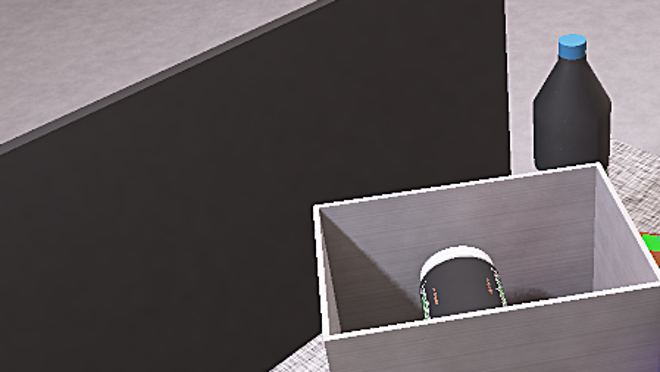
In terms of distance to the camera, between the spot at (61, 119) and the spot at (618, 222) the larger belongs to the spot at (61, 119).
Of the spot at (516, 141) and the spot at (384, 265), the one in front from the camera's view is the spot at (384, 265).
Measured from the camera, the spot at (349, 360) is 80.7 cm away.
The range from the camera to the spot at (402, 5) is 128.9 cm.
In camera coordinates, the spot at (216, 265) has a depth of 123.0 cm.
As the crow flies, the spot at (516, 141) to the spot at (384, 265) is 193.4 cm.
